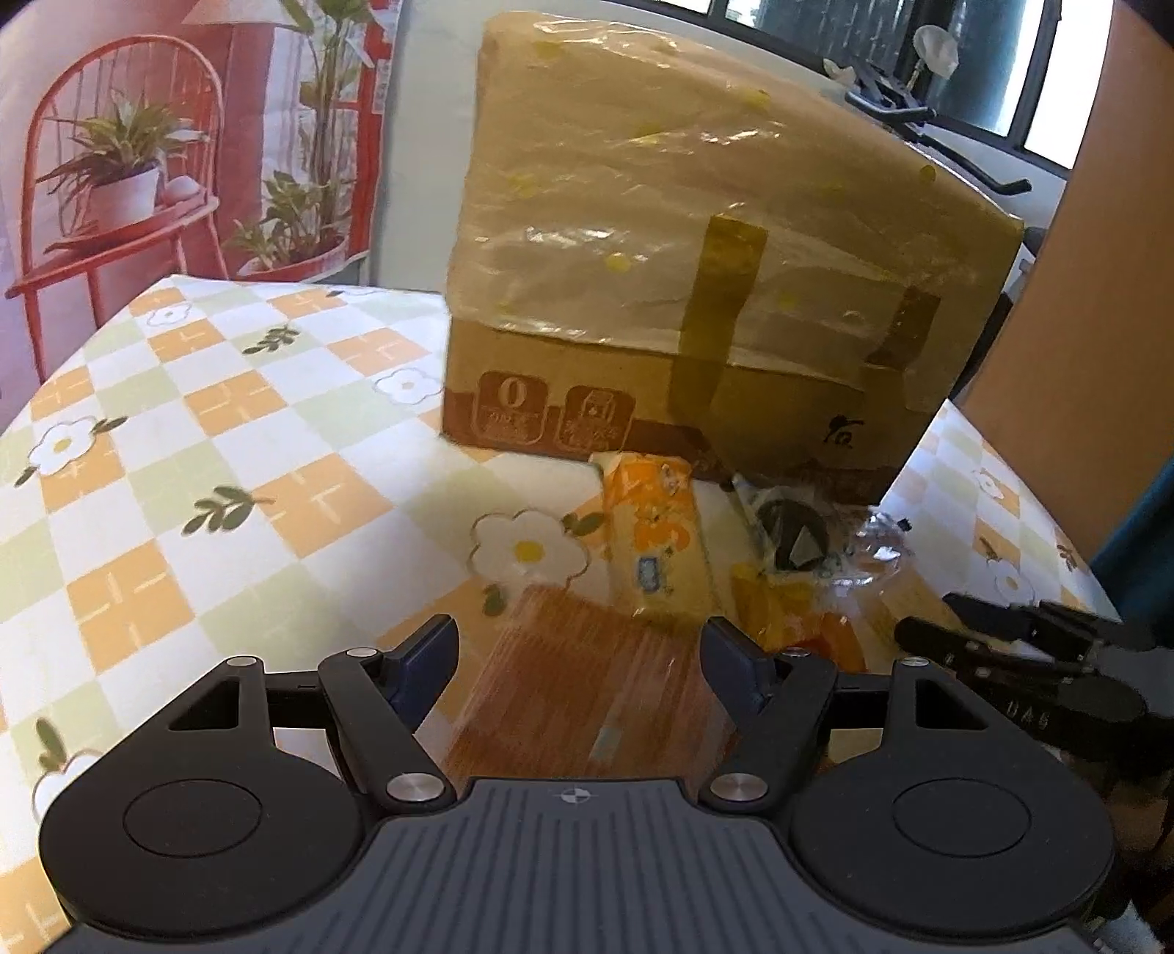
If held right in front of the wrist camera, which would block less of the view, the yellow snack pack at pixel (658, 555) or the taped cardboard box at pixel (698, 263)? The yellow snack pack
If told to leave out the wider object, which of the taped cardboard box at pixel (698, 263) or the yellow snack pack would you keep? The yellow snack pack
